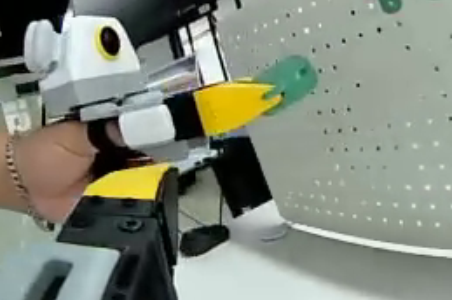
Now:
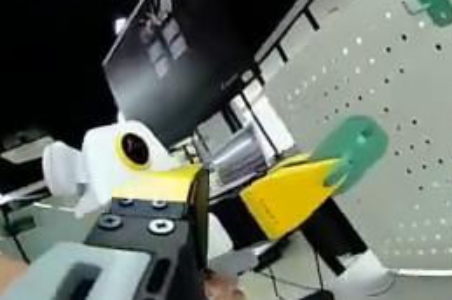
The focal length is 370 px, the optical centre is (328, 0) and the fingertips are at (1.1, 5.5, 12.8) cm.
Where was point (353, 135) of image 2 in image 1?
[292, 70]
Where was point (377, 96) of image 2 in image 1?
[316, 58]
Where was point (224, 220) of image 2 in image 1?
[173, 112]
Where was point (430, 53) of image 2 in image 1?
[371, 33]
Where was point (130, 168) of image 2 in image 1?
[102, 57]
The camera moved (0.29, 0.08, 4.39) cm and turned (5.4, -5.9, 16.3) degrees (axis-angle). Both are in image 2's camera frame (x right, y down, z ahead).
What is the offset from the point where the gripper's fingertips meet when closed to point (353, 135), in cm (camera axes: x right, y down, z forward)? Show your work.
In image 1: (292, 70)
Lens distortion: too large to triangulate
Estimated depth ≈ 14.7 cm
Right of the camera ≈ 1.1 cm
Down from the camera ≈ 5.7 cm
Offset = (right, down, depth) - fingertips = (1.1, 5.7, 14.7) - (1.1, 5.5, 12.8) = (0.0, 0.2, 1.9) cm
Between the fingers? no
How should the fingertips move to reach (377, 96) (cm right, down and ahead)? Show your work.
In image 1: (316, 58)
Lens distortion: small
With the camera's turn undone = (316, 58) rotated by (-5.4, 5.9, -16.3) degrees = (376, 90)
Shift in y = 90 - 96 = -6 px, too small to triangulate
Estimated depth ≈ 38.7 cm
Right of the camera ≈ 5.3 cm
Down from the camera ≈ 10.4 cm
Offset = (right, down, depth) - fingertips = (5.3, 10.4, 38.7) - (1.1, 5.5, 12.8) = (4.2, 4.9, 25.9) cm
Between the fingers? no
